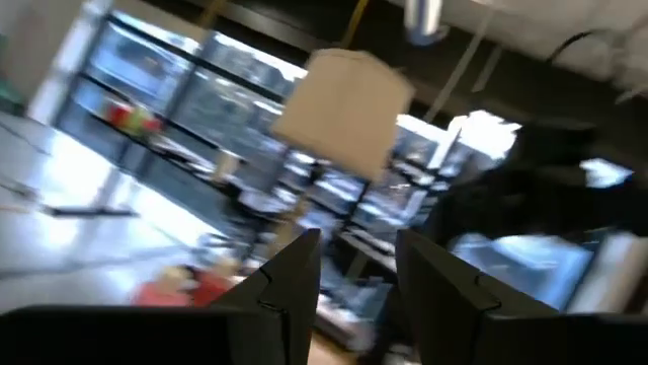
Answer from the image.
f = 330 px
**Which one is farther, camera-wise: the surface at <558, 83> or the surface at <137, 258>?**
The surface at <558, 83>

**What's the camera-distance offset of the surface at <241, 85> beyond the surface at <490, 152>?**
0.6 m

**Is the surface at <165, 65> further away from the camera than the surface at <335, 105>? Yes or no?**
Yes

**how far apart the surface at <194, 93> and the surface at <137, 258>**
2.4 m

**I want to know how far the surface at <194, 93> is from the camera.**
4.1 m

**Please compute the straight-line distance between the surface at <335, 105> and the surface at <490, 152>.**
3.2 m

